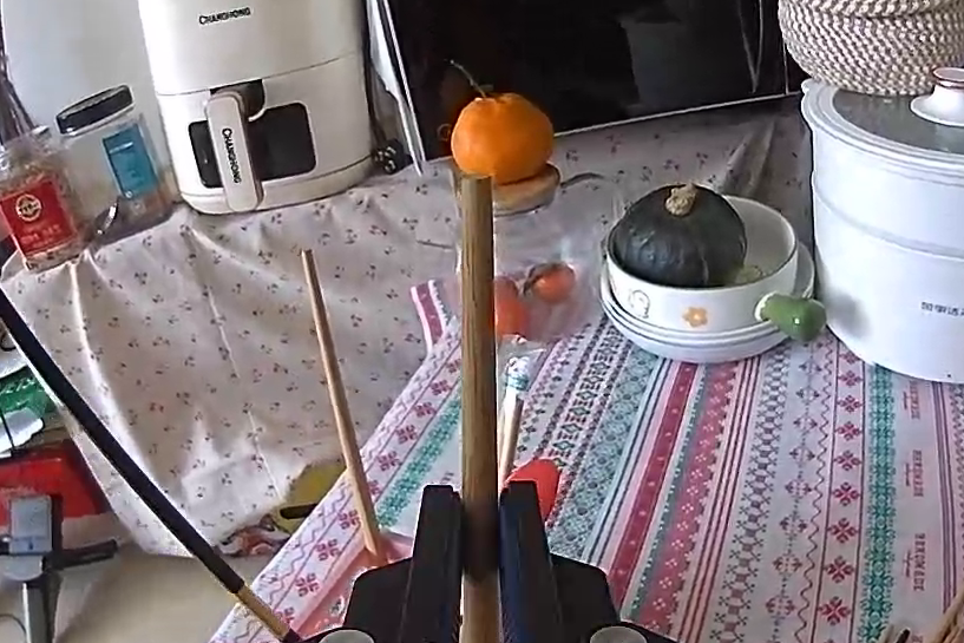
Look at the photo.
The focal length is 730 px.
Query: Looking at the picture, what's the actual width of the squash seen at (686, 238)? (Unit: centimeters) Round it.
Result: I'd say 10cm.
Query: Now determine: the squash seen at (686, 238) or the white pot seen at (940, 196), which is farther from the camera?
Result: Probably the squash.
